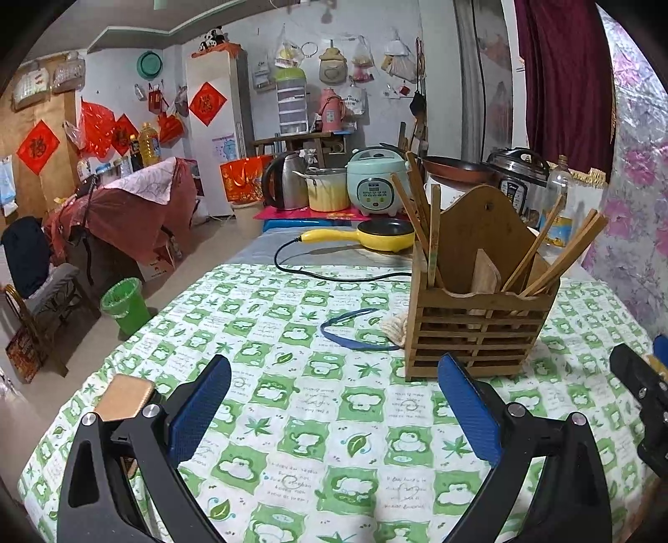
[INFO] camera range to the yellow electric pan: 57 centimeters
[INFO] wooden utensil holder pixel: x=476, y=330
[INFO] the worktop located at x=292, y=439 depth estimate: 20 centimeters
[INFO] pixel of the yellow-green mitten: yellow-green mitten not found
